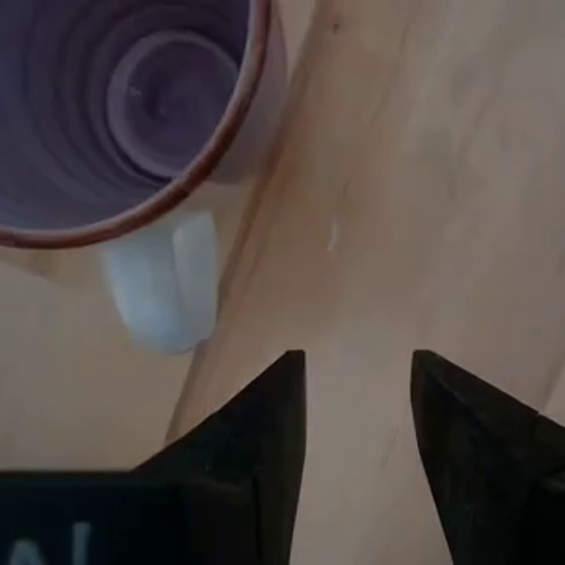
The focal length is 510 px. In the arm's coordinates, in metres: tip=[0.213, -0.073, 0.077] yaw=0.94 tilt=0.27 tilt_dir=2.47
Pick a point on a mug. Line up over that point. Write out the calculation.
Mug: at (101, 76)
Where the gripper would land: (343, 319)
Gap right in the picture: about -0.087 m
Gap up in the picture: about 0.090 m
Picture right, in the arm's axes = (cos(yaw), sin(yaw)) = (cos(0.94), sin(0.94)) = (0.590, 0.808)
Picture up, in the arm's axes = (-sin(yaw), cos(yaw)) = (-0.808, 0.590)
Move = gap right * picture right + gap up * picture up = -0.087 * (0.590, 0.808) + 0.090 * (-0.808, 0.590) = (-0.124, -0.017) m
Target = tip + move = (0.213, -0.073) + (-0.124, -0.017) = (0.089, -0.090) m
Distance to move = sqrt((-0.124)^2 + (-0.017)^2) = 0.125 m
Lined up to begin with (within 0.02 m)? 0.125 >= 0.02, so no
